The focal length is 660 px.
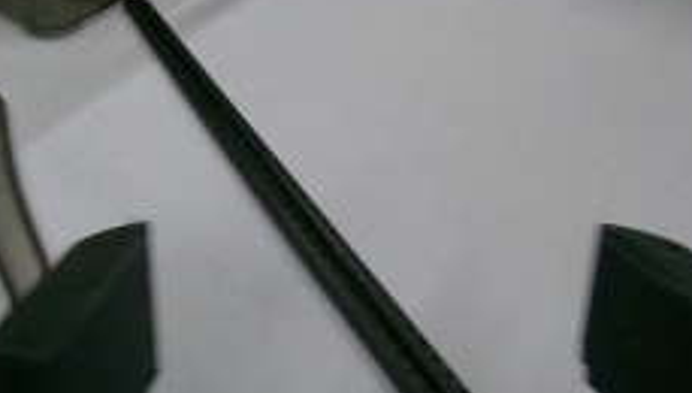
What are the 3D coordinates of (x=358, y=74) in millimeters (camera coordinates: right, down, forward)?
(4, -42, 229)

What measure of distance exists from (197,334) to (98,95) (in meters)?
0.092

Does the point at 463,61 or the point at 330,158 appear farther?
the point at 463,61

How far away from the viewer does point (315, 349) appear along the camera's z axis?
0.158 m

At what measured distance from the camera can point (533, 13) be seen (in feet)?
0.880

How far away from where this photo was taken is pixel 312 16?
247 mm

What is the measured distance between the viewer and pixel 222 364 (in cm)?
15.1

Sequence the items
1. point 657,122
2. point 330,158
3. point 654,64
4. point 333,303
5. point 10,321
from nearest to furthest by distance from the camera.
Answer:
point 10,321
point 333,303
point 330,158
point 657,122
point 654,64

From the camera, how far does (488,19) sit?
10.27 inches

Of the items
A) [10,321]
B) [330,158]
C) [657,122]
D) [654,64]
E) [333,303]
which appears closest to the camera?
[10,321]

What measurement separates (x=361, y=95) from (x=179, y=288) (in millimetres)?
94

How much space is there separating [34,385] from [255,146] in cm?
13.7

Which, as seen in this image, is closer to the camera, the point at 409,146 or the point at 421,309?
the point at 421,309

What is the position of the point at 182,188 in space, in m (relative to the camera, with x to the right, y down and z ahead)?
(-0.046, -0.002, 0.184)

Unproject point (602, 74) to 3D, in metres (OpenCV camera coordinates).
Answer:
(0.094, -0.045, 0.248)

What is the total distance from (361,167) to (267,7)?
85 mm

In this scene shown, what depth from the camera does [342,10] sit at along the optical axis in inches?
9.90

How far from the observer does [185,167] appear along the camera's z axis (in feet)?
0.623

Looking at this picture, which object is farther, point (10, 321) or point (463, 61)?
point (463, 61)

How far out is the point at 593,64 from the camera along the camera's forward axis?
25.1cm

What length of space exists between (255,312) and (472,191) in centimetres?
7.7

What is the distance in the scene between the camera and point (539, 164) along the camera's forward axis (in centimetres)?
21.1

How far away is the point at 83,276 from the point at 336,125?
0.453ft
